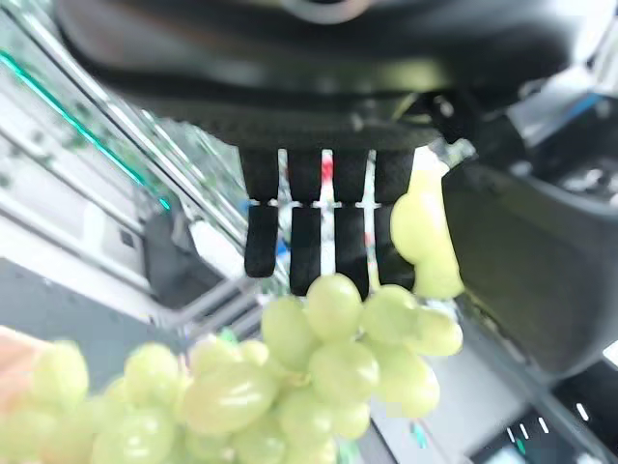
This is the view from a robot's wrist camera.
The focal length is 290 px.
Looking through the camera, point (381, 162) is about 0.101 m away.
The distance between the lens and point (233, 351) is 0.120 m.
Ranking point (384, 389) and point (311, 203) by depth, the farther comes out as point (311, 203).
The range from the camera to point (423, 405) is 0.080 m.
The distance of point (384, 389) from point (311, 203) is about 0.071 m.
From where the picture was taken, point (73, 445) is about 0.098 m away.
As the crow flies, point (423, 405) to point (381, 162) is 0.075 m.
